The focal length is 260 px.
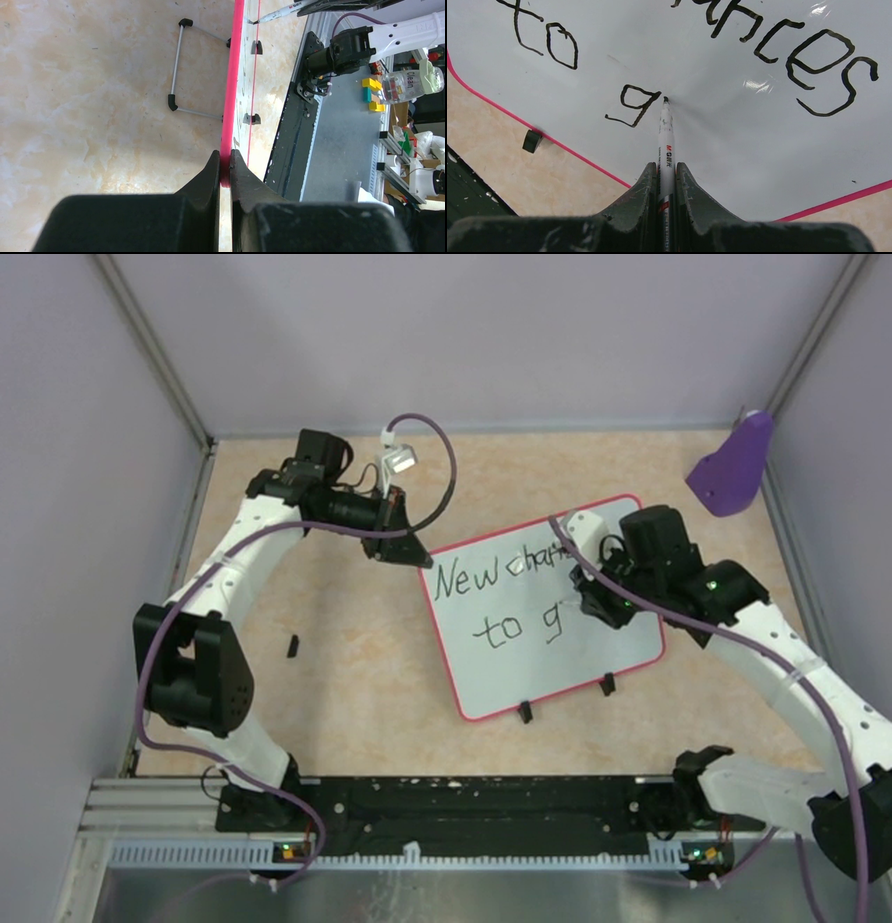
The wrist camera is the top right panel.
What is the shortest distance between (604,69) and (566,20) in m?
0.039

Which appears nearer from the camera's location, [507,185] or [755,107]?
[755,107]

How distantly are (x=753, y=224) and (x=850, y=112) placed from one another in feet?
0.470

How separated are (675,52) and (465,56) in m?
0.203

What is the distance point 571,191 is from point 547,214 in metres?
0.042

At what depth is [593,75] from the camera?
19.3 cm

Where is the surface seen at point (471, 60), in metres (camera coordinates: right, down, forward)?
(-0.180, -0.059, 0.235)

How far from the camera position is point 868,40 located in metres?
0.115

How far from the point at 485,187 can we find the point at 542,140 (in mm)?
91

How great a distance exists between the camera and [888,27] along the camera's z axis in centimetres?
11.0

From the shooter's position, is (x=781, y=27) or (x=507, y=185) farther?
(x=507, y=185)

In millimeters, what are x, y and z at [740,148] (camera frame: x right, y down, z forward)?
(53, 16, 189)

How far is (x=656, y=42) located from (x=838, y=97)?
0.355 feet

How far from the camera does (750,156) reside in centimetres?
19.0

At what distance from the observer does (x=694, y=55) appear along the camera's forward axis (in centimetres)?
15.2

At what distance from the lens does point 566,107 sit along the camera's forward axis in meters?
0.232

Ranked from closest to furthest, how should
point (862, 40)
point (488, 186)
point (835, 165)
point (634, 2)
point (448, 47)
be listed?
point (862, 40) → point (634, 2) → point (835, 165) → point (448, 47) → point (488, 186)

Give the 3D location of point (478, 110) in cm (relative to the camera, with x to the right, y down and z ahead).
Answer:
(-22.2, -1.8, 29.9)

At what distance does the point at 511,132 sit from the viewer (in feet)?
0.999

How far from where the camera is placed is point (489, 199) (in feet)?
1.014

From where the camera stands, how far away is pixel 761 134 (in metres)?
0.173

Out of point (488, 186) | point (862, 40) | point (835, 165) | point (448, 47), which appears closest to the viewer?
point (862, 40)

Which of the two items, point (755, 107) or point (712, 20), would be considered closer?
point (712, 20)
